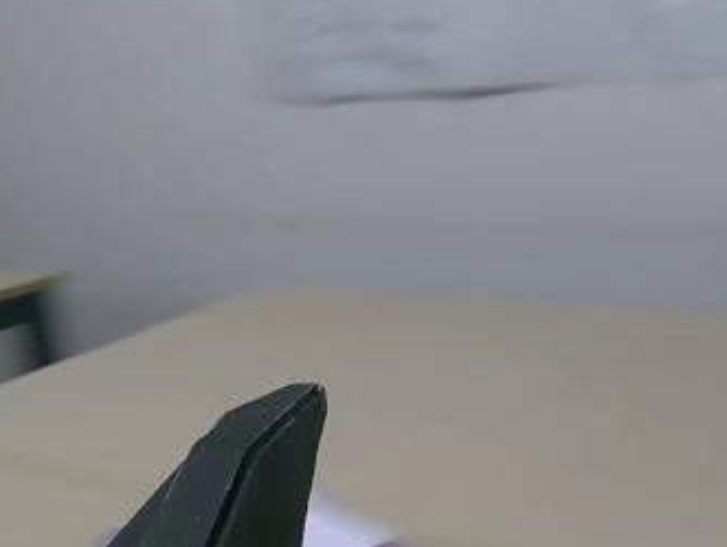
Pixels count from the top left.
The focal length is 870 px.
depth at the spot at <203, 174>:
1.63 m
distance from the spot at <493, 501> to the spot at <203, 174>:
1.18 m
viewer distance to the spot at <227, 51>:
1.54 m
the spot at <572, 172> → the spot at <339, 315> length:
0.43 m
distance between the spot at <556, 77> and the spot at <310, 3>:
0.43 m
depth reading for the spot at <556, 77>:
1.26 m
the spot at <339, 315> vs the spot at <493, 501> farther:
the spot at <339, 315>
